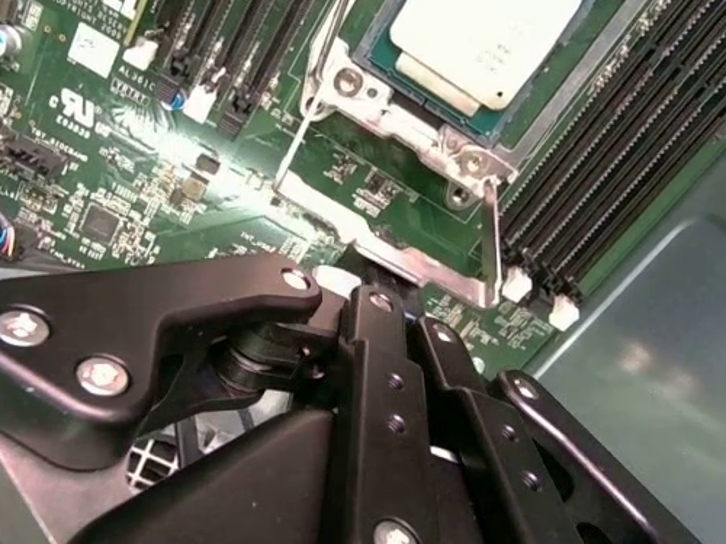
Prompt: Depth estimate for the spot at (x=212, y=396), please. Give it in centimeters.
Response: ~10.5 centimeters

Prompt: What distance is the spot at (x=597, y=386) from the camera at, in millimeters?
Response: ~190 millimeters

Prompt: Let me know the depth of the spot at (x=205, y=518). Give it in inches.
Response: ~2.4 inches

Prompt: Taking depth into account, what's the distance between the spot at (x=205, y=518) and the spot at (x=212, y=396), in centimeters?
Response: ~4.5 centimeters

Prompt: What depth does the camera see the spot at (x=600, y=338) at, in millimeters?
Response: ~200 millimeters

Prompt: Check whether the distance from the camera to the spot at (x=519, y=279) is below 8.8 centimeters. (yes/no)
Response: no

